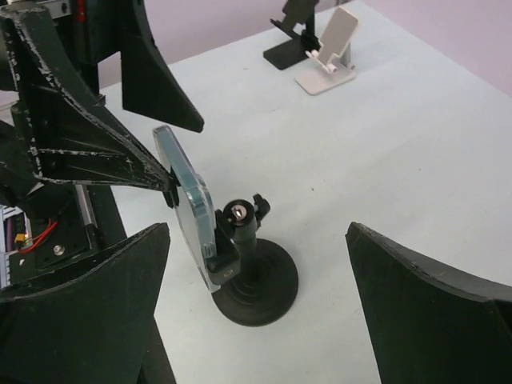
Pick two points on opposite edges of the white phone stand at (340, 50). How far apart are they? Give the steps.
Physical size: about 14.3 cm
Endpoints: (311, 94), (359, 23)
Apparent size = sqrt((359 - 311)^2 + (94 - 23)^2) = 86 px
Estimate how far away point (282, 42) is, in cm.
71.1
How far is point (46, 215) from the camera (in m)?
0.449
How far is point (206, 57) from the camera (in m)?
0.699
